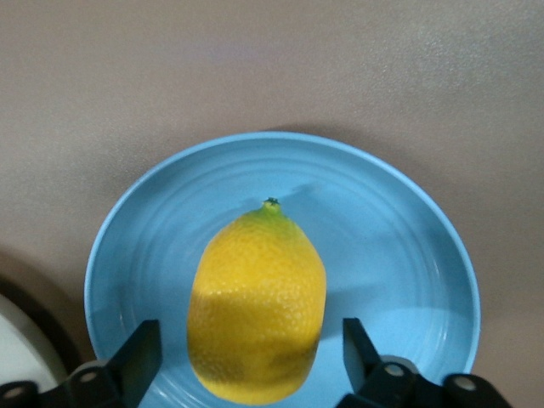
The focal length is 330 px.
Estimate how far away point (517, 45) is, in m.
0.148
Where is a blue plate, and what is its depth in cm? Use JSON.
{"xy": [392, 251], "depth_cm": 16.5}
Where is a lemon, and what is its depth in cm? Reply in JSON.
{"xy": [257, 302], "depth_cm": 12.3}
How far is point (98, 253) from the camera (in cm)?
16.2
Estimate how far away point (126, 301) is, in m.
0.180
